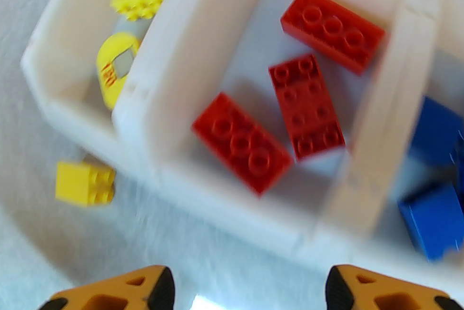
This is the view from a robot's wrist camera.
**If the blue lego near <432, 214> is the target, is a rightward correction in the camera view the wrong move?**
No.

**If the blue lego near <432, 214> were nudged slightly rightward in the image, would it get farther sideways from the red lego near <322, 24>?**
Yes.

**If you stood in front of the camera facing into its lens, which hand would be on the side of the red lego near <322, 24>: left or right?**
Left.

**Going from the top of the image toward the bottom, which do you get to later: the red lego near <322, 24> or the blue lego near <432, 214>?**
The blue lego.

